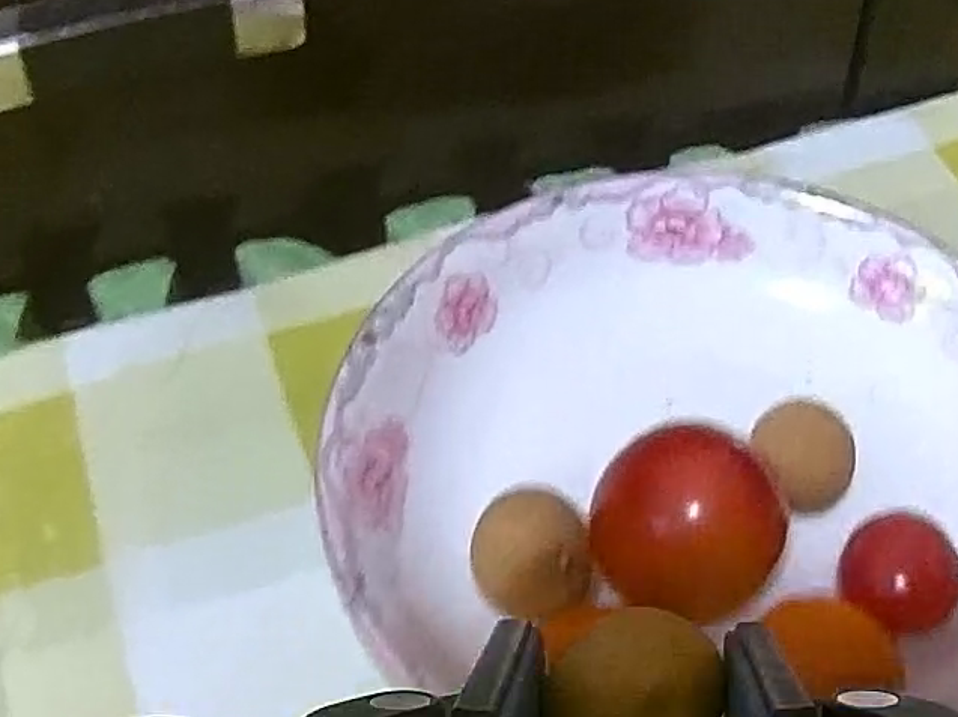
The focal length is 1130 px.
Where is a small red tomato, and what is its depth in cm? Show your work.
Pixel: (898, 567)
Edge pixels: (851, 534), (955, 607)
Apparent span = √((955 − 851)² + (607 − 534)²) = 127 px
True span ≈ 2.9 cm
Depth = focal length × true span ÷ apparent span = 1130 × 2.9 ÷ 127 = 25.8 cm
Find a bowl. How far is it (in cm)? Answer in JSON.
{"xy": [588, 316], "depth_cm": 29.8}
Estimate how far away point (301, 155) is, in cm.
31.0
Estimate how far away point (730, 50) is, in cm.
34.5
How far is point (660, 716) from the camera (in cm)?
14.4
